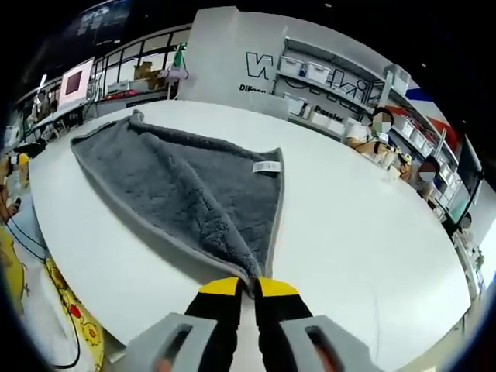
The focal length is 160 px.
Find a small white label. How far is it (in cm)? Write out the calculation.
Location: (262, 166)
Edges: (253, 167), (280, 167)
Size in the image = 280 − 253 = 27 px
Real size ≈ 5.5 cm
Depth = focal length × real size ÷ size in the image = 160 × 5.5 ÷ 27 = 32.6 cm
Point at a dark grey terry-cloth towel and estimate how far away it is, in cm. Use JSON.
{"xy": [190, 186], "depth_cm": 20.2}
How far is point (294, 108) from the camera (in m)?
1.968
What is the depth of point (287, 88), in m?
2.188
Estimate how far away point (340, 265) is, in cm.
18.1
